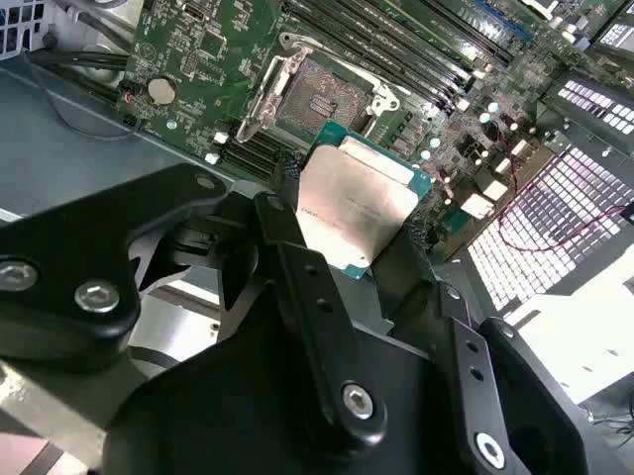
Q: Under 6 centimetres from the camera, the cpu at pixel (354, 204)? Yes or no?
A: No
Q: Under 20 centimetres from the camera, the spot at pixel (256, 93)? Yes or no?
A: No
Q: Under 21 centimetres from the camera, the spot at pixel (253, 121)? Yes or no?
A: No
